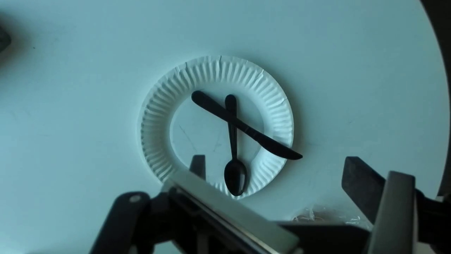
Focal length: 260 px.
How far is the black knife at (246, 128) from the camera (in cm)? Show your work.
Real span ≈ 18.1 cm
Edge pixels: (191, 93), (295, 159)
Apparent span = √((295 − 191)² + (159 − 93)²) = 123 px
Distance = focal length × real span ÷ apparent span = 260 × 18.1 ÷ 123 = 38.3 cm
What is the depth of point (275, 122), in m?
0.380
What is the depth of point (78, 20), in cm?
31.6
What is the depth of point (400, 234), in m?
0.080
